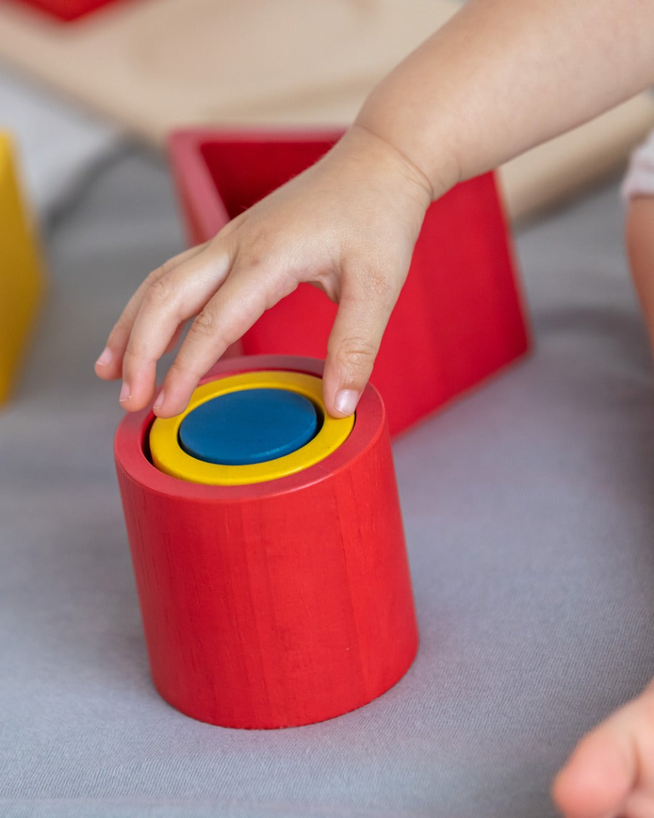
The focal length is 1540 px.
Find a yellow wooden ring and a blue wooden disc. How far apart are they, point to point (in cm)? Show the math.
Yellow wooden ring: pixel (249, 471), depth ≈ 37.7 cm
Blue wooden disc: pixel (249, 426), depth ≈ 39.3 cm
Offset in the image plane ≈ 1.1 cm
Depth offset = 39.3 − 37.7 = 1.6 cm
Distance = √(offset in the image plane² + depth offset²) = √(1.1² + 1.6²) = 1.9 cm
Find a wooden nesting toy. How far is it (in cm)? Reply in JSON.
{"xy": [266, 549], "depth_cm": 37.1}
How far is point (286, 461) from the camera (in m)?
0.38
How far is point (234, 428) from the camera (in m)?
0.39
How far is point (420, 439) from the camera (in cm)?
51.2
